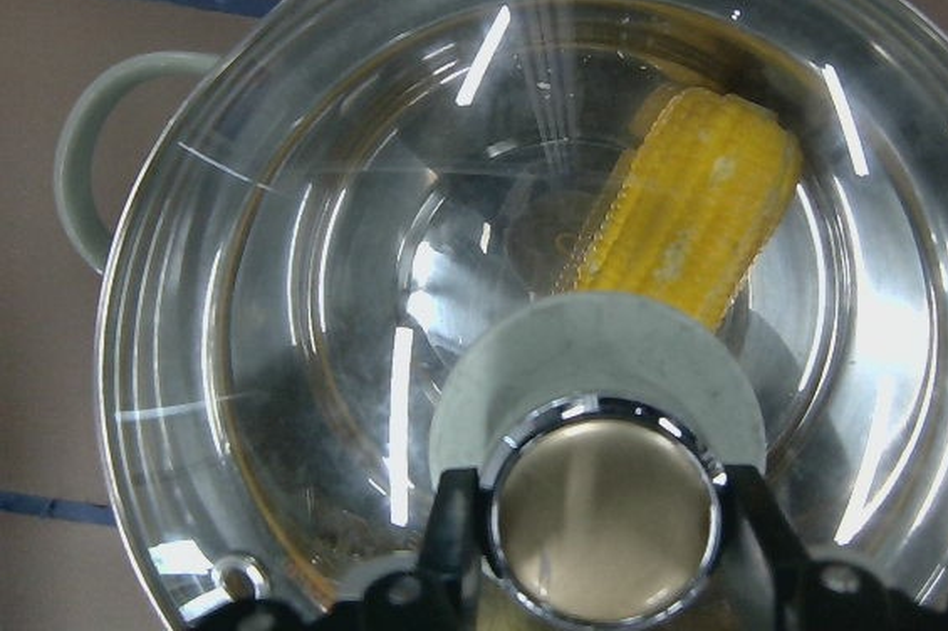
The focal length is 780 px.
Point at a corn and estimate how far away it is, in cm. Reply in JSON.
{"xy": [710, 178], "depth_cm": 23.6}
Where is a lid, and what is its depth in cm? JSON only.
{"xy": [381, 178], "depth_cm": 27.0}
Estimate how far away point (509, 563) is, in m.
0.137
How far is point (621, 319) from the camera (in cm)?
15.9
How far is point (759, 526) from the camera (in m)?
0.129
